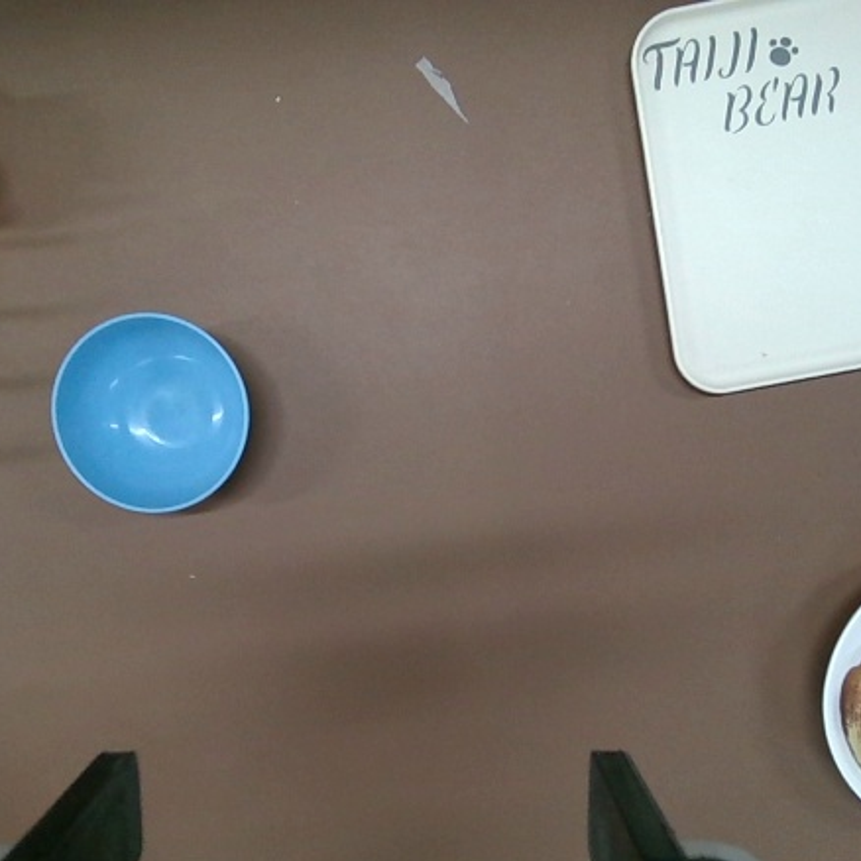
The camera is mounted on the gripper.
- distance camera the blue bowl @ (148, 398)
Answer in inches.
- I'd estimate 21.6 inches.
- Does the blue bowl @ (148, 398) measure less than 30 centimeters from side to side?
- Yes.
